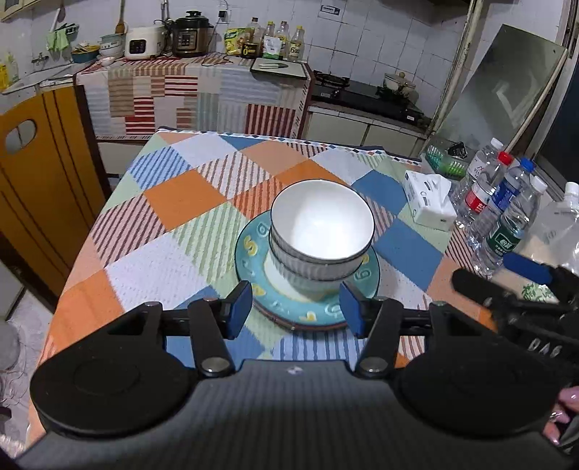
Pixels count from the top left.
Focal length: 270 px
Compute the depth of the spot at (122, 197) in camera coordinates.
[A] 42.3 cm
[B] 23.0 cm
A
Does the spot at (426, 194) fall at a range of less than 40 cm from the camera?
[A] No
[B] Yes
A
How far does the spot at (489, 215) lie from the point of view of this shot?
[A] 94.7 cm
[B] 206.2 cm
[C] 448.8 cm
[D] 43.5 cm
D
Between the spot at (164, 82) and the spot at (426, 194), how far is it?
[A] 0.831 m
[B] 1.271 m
B
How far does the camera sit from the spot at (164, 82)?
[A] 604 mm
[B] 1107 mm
B
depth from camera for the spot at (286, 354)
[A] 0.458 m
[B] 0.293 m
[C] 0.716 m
B
